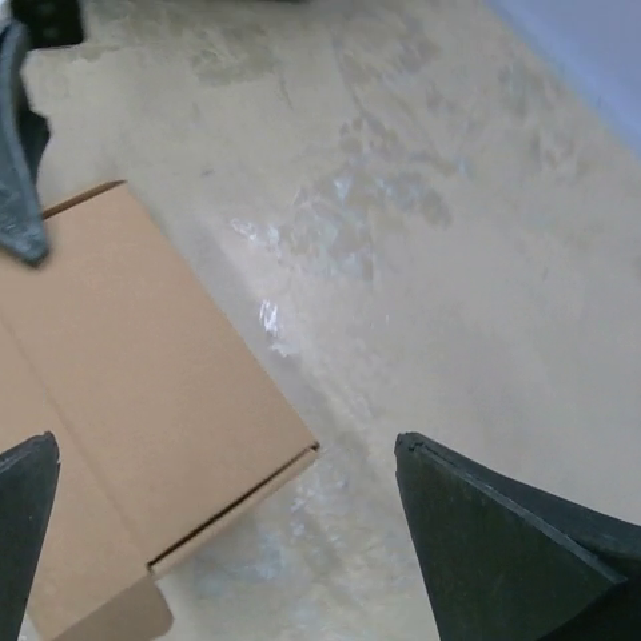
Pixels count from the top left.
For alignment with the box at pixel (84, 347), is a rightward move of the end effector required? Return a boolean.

false

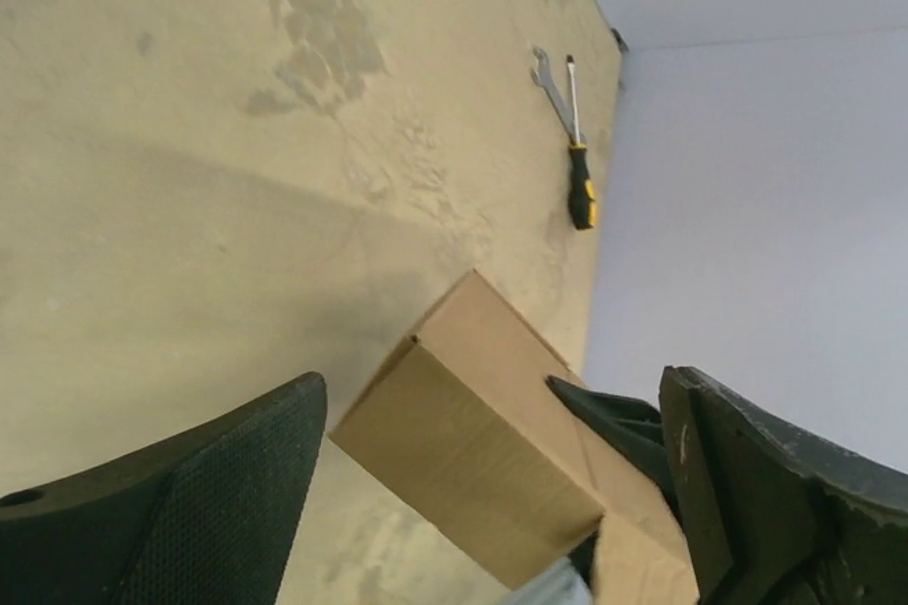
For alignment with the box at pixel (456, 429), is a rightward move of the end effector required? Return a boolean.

false

